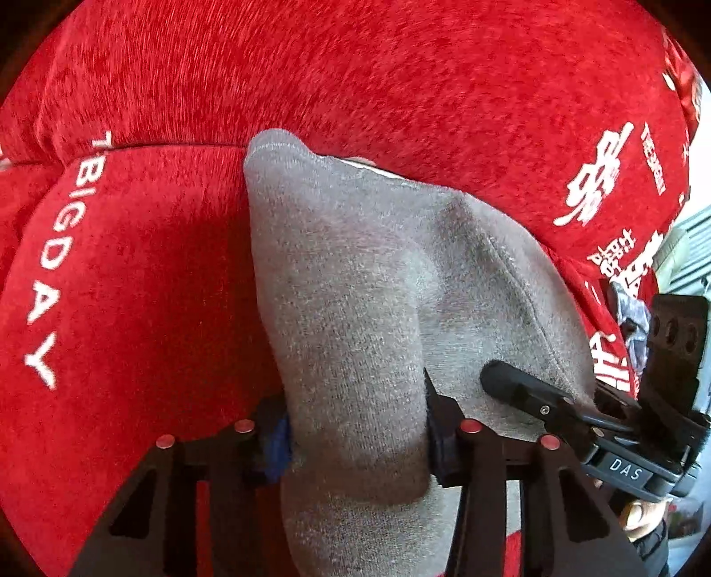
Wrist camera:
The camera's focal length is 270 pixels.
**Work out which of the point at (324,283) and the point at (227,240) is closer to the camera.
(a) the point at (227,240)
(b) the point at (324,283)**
(b) the point at (324,283)

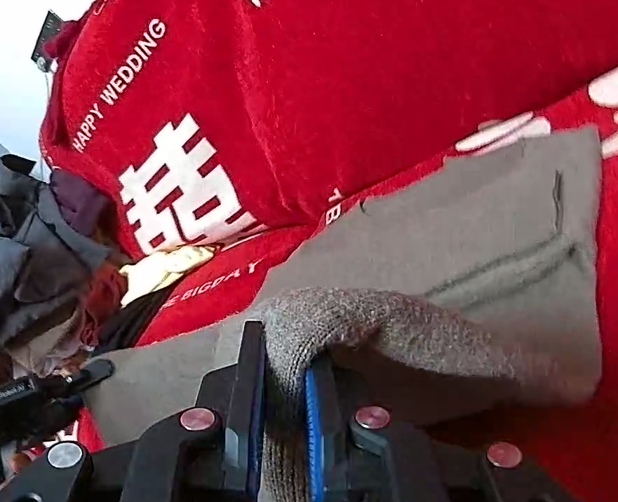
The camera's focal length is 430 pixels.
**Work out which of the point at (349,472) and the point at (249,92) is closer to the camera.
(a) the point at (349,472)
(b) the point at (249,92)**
(a) the point at (349,472)

